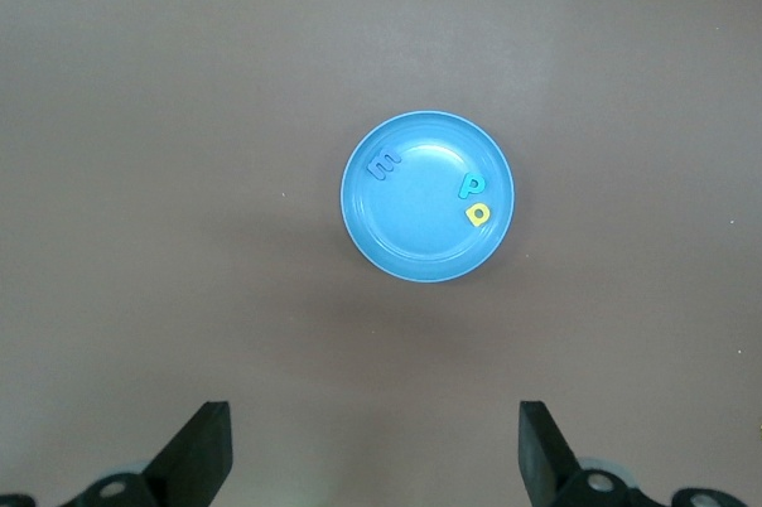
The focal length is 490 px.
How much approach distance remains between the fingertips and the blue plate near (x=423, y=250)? About 424 millimeters along the axis.
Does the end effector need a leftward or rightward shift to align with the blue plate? For the blue plate, it's right.
